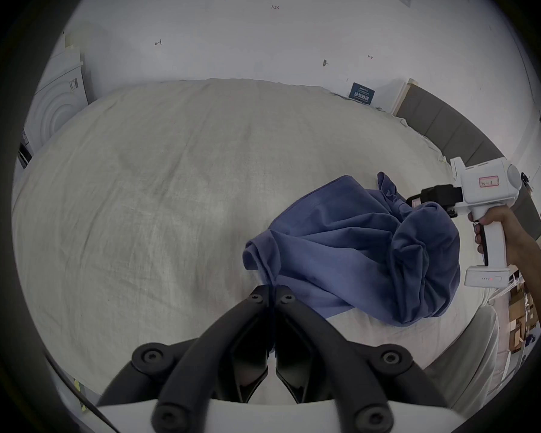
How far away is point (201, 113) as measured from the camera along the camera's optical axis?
1.156 ft

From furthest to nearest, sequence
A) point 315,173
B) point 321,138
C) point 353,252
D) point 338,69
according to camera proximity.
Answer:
point 338,69 > point 321,138 > point 315,173 > point 353,252

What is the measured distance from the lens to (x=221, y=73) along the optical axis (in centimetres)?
71.3

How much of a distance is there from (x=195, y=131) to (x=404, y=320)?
468mm

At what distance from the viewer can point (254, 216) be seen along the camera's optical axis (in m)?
0.21

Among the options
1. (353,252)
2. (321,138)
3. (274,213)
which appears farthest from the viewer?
(321,138)

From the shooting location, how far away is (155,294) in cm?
13.9

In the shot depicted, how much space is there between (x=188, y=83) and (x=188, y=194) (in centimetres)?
75.4

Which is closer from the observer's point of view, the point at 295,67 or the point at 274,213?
the point at 274,213

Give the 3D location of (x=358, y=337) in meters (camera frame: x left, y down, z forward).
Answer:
(-0.098, 0.136, 0.143)

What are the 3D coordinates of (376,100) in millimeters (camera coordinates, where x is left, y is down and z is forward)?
(-726, -791, 836)

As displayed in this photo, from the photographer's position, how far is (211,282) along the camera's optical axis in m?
0.16

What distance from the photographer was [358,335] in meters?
0.14

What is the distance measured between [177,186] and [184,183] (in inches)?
0.45

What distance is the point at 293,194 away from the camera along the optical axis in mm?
245

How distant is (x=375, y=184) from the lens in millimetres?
300

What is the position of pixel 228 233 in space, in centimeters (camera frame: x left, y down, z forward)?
(4.9, 2.0, 19.4)

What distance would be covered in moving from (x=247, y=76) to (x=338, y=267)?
1039 millimetres

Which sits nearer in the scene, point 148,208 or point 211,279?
point 211,279

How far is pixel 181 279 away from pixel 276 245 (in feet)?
0.34

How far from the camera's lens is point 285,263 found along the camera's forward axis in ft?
0.53

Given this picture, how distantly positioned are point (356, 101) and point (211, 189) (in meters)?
1.03

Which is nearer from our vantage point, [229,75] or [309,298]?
[309,298]
